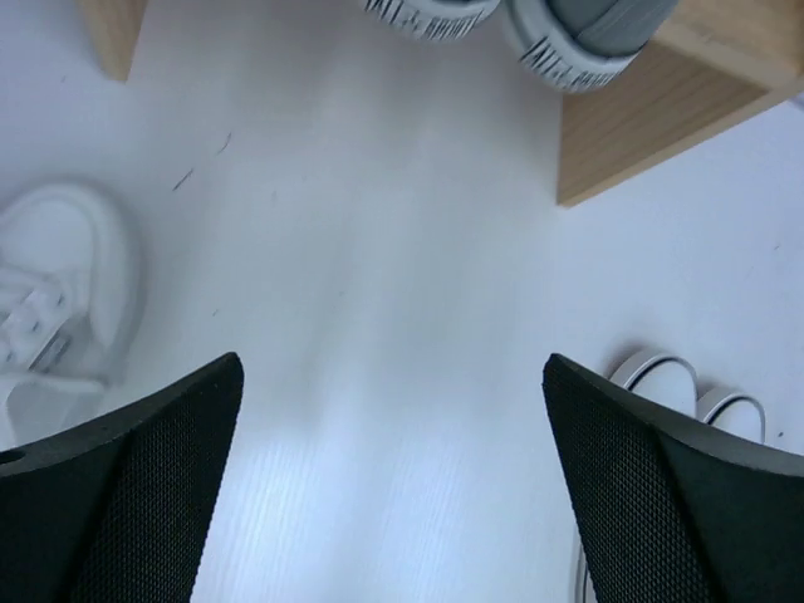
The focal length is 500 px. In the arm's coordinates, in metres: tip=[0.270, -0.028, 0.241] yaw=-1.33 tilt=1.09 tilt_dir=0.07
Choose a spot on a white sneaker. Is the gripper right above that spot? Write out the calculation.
White sneaker: at (64, 288)
Spot straight below the gripper: (293, 383)
Offset right in the picture ≈ -0.139 m
Offset up in the picture ≈ 0.052 m
Picture right, in the arm's axes = (cos(yaw), sin(yaw)) = (cos(-1.33), sin(-1.33)) = (0.238, -0.971)
Picture up, in the arm's axes = (-sin(yaw), cos(yaw)) = (0.971, 0.238)
Move = offset right · picture right + offset up · picture up = -0.139 · (0.238, -0.971) + 0.052 · (0.971, 0.238) = (0.017, 0.147) m
Goal = tip + move = (0.270, -0.028) + (0.017, 0.147) = (0.287, 0.119) m
Distance to move = √(0.017² + 0.147²) = 0.148 m
Lined up (within 0.02 m)? 0.148 ≥ 0.02, so no
